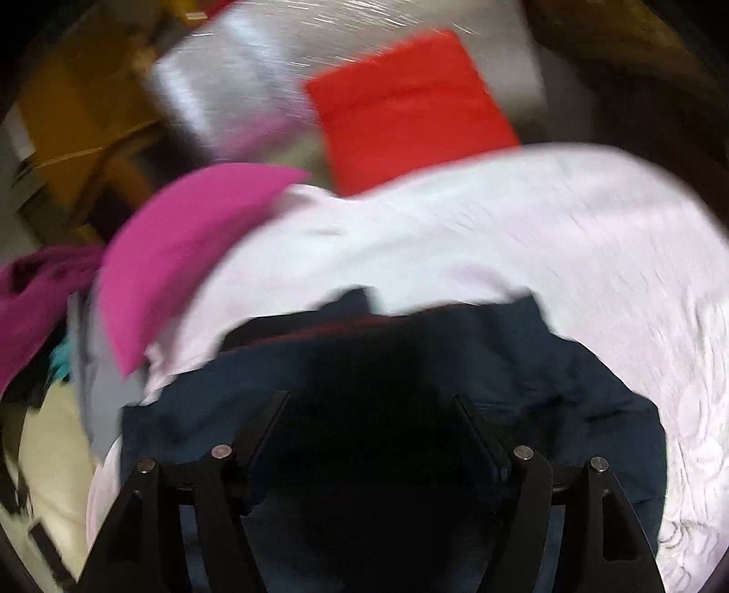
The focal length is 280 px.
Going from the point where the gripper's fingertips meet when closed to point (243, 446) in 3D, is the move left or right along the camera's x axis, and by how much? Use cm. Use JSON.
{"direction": "left", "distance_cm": 4.0}

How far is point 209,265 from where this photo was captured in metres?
0.350

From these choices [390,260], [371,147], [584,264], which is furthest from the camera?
[371,147]

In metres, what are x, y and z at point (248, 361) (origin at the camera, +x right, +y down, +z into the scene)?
(-0.082, 0.027, 0.174)

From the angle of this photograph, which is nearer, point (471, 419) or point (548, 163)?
point (471, 419)

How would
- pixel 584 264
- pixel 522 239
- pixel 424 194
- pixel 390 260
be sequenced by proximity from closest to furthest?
1. pixel 584 264
2. pixel 522 239
3. pixel 390 260
4. pixel 424 194

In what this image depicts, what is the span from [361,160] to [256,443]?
51.7 cm

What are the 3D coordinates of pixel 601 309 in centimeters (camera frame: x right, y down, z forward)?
(18.1, -0.9, 16.3)

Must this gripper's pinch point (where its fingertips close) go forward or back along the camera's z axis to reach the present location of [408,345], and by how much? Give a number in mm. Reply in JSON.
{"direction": "forward", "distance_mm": 22}

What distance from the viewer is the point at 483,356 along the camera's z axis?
5.44 inches

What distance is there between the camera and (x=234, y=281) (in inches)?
14.37

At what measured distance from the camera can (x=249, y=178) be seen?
0.312m

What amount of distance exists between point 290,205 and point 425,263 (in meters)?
0.254

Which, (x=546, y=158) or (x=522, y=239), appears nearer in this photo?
(x=522, y=239)

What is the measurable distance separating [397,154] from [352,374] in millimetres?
448

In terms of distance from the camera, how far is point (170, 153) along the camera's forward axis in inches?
22.40

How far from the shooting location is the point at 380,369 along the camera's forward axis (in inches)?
5.79

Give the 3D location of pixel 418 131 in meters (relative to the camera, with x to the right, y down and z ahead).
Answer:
(0.092, -0.356, 0.432)

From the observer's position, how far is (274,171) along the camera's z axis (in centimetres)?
32.0

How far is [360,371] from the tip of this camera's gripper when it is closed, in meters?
0.023

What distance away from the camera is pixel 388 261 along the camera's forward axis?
0.959 ft

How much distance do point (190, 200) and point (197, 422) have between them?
0.305m

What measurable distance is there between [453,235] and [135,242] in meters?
0.438

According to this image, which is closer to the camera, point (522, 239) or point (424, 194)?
point (522, 239)

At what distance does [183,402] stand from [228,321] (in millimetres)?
205

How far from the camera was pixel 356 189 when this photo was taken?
0.467 meters

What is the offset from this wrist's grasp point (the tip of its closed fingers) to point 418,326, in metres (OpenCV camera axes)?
(0.027, -0.033, 0.027)
